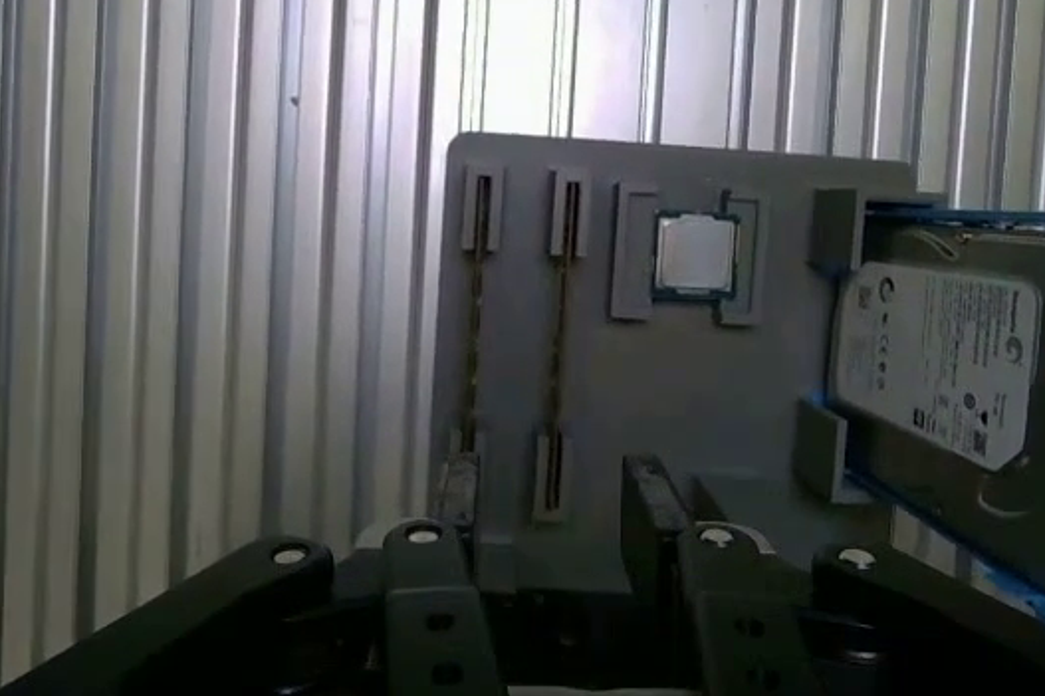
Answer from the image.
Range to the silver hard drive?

9.7 in

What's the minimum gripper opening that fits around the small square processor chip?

1.3 in

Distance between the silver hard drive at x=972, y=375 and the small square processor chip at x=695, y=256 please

4.4 in

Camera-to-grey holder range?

13.4 in

